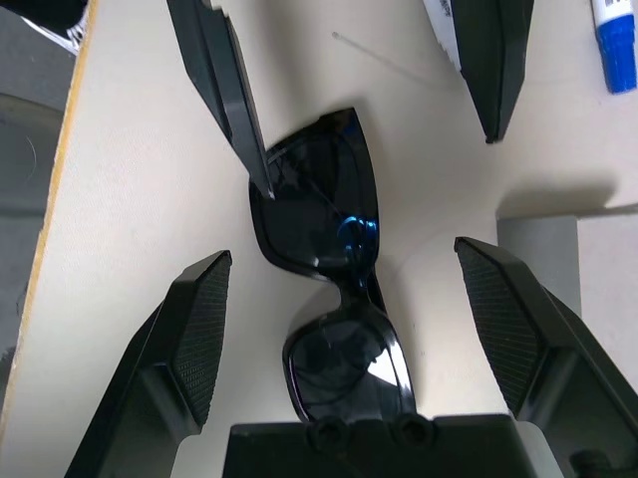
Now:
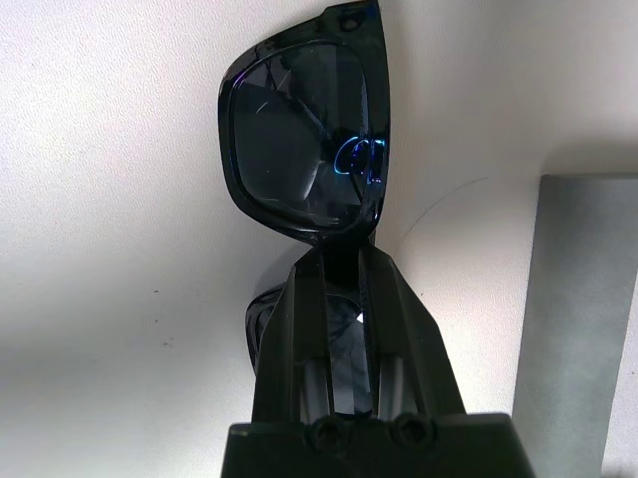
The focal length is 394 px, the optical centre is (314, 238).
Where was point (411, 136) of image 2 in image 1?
[392, 200]
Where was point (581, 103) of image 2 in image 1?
[515, 163]
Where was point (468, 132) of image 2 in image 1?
[434, 193]
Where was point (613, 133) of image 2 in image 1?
[543, 183]
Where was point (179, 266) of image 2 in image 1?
hidden
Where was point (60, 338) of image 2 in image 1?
hidden
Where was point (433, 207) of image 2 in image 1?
[416, 252]
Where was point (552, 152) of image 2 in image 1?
[501, 201]
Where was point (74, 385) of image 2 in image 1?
hidden
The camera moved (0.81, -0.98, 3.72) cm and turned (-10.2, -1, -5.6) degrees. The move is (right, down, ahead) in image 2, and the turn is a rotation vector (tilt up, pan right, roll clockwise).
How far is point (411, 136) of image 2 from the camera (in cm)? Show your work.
Same point in image 1: (392, 200)
Lens distortion: small
With the camera's turn undone = (392, 200) rotated by (10.2, 1, 5.6) degrees = (409, 136)
Disparity in x = 409 - 411 = -2 px, too small to triangulate
Depth by eye ≈ 13.5 cm
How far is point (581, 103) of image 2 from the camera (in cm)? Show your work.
Same point in image 1: (515, 163)
Lens distortion: small
With the camera's turn undone = (515, 163) rotated by (10.2, 1, 5.6) degrees = (544, 108)
Disparity in x = 544 - 581 = -37 px
Pixels from centre = 544 - 314 = 230 px
Depth = (focal length * move right - pixels from centre * move ahead) / disparity = (394 * 0.81 - 230 * 3.72) / (-37) = (319.14 - 855.6) / (-37) = -536.46 / (-37) = 14.5 cm
